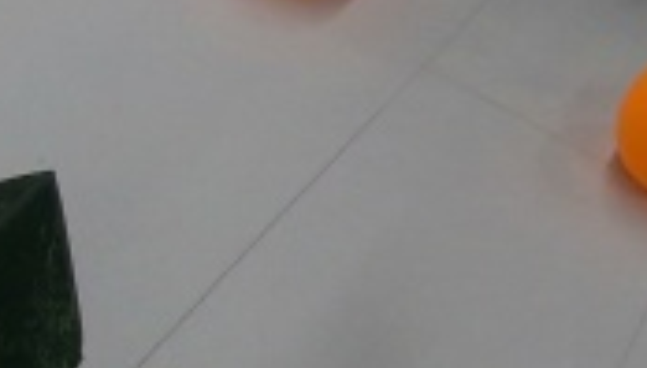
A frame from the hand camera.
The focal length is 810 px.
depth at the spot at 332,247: 20.4 cm
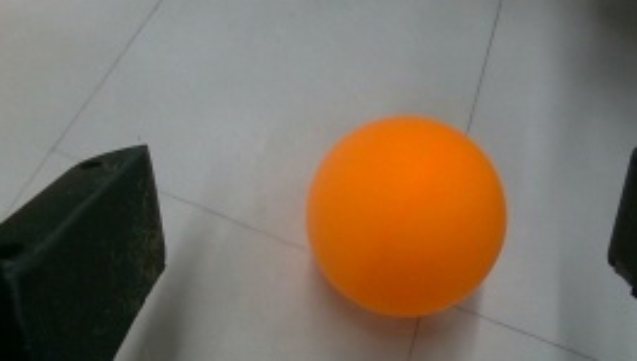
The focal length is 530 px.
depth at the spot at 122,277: 8.3 cm
